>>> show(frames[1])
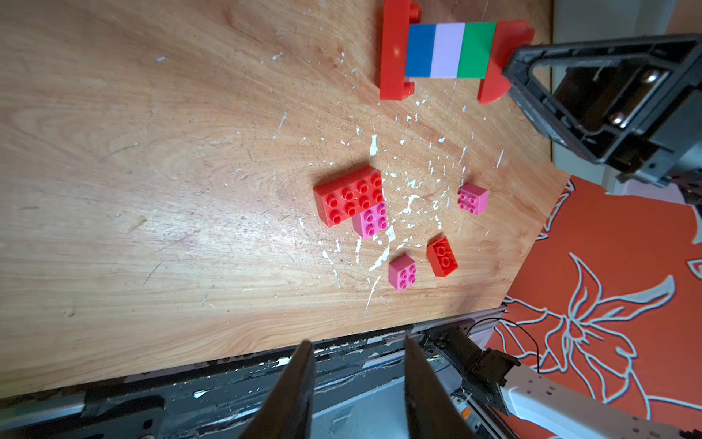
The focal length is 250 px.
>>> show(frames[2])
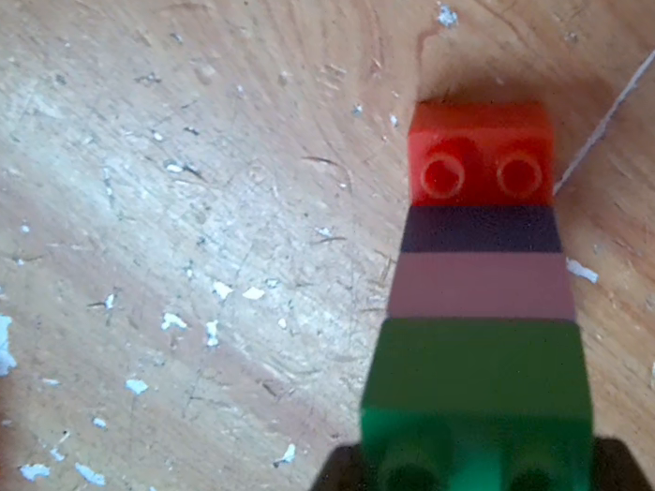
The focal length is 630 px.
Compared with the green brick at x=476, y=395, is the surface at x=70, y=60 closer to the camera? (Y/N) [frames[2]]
N.
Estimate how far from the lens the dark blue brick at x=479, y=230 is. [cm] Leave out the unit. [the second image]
12.6
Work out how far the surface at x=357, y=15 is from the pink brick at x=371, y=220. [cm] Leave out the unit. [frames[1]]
15.7
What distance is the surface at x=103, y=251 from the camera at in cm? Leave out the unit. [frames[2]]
18.5
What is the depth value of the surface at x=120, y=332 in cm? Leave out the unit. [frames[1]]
17.7
